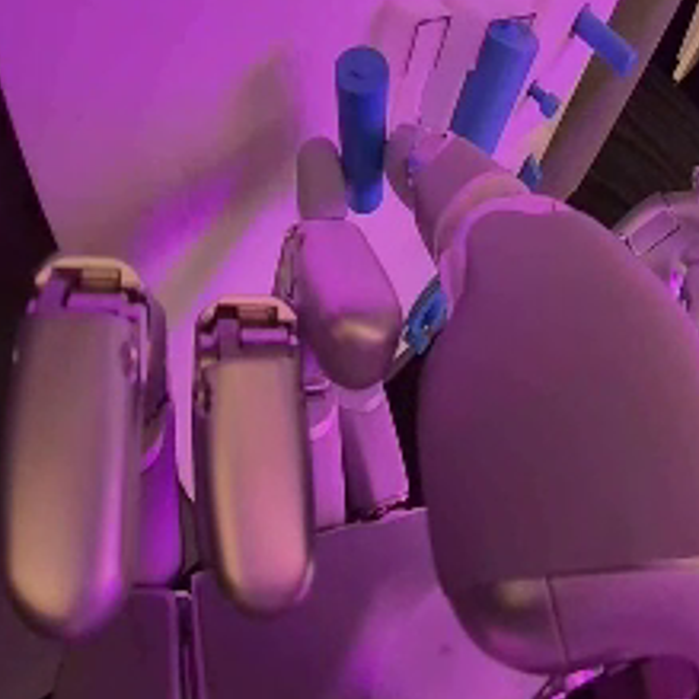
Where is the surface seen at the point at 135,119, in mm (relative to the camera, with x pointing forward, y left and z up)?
(93, 54, 43)

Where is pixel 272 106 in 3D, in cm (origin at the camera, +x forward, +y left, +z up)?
(11.9, 2.4, 5.7)

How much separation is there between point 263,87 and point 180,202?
0.120 ft

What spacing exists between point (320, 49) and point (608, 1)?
0.891 ft

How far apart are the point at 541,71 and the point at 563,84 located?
0.226ft

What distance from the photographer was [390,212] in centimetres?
22.1

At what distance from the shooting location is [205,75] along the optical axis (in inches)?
3.84

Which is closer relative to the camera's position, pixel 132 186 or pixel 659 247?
pixel 132 186

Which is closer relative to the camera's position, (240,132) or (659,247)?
(240,132)

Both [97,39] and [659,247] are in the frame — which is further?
[659,247]

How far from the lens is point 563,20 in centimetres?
20.7

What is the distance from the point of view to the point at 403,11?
4.66 inches

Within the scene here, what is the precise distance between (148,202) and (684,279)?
0.398 meters

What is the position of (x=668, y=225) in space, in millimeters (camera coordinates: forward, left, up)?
(309, -287, 82)

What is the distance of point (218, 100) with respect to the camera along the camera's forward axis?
10.5 cm

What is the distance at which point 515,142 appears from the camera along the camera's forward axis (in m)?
0.273

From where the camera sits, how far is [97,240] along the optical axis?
0.349 ft

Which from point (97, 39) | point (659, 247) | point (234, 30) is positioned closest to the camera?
point (97, 39)

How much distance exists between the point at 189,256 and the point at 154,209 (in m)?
0.024

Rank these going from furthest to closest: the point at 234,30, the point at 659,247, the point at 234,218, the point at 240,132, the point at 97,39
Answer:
1. the point at 659,247
2. the point at 234,218
3. the point at 240,132
4. the point at 234,30
5. the point at 97,39

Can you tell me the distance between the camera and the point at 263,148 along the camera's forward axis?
12.9cm

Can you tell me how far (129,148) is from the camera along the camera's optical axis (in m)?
0.096
